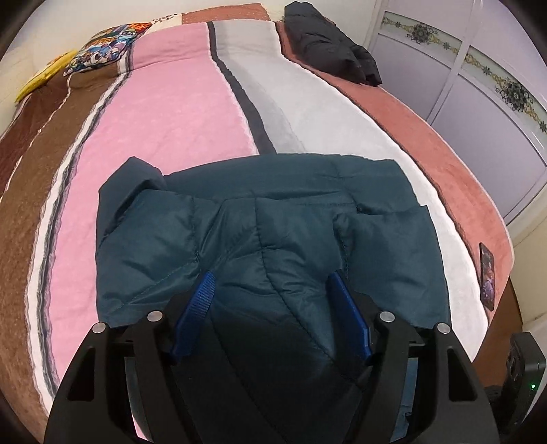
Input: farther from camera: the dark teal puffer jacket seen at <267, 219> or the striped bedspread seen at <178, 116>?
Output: striped bedspread
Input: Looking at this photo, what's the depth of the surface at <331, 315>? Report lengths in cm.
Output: 11.1
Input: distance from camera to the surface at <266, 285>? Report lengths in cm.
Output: 12.3
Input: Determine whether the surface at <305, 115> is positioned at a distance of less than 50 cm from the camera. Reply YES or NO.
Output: YES
